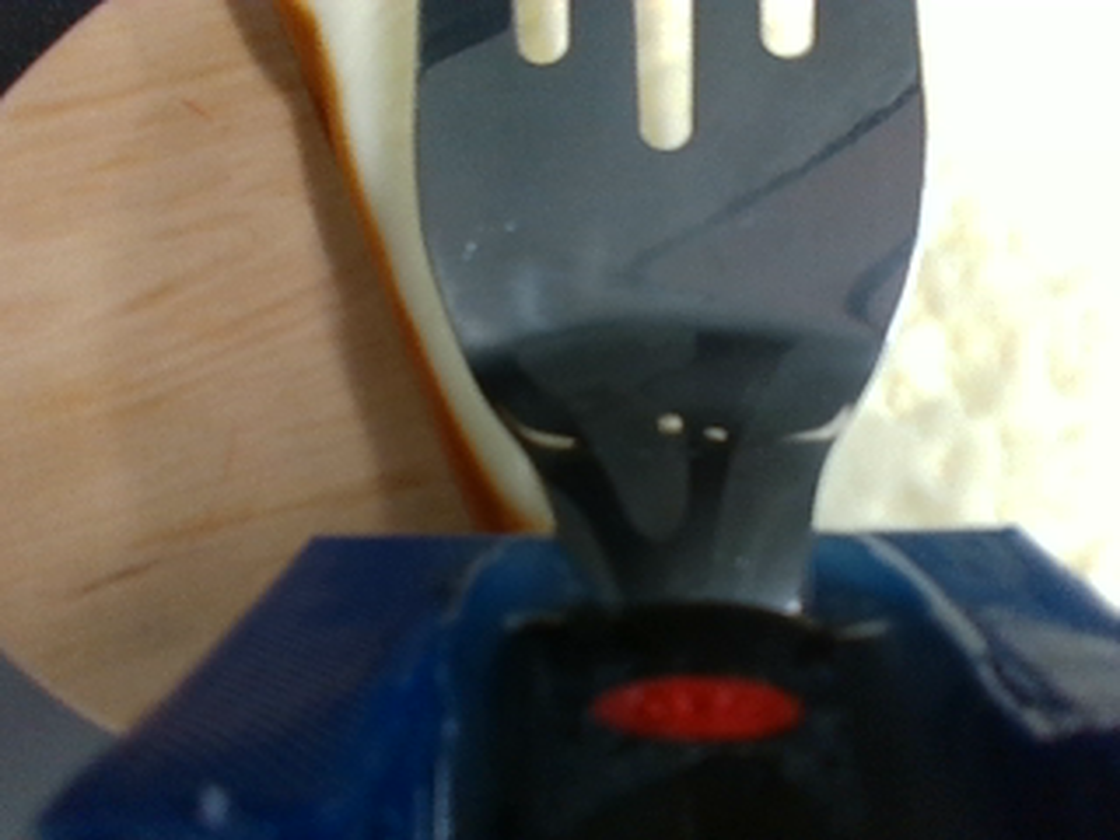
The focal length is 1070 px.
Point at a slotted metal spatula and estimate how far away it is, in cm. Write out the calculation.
Position in the image: (670, 316)
Edge pixels: (446, 304), (897, 304)
Apparent span = 897 - 446 = 451 px
True span: about 4.1 cm
Distance from the camera = focal length * true span / apparent span = 1070 * 4.1 / 451 = 9.7 cm
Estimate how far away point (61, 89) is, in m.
0.136
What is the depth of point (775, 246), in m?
0.097
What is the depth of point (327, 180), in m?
0.133
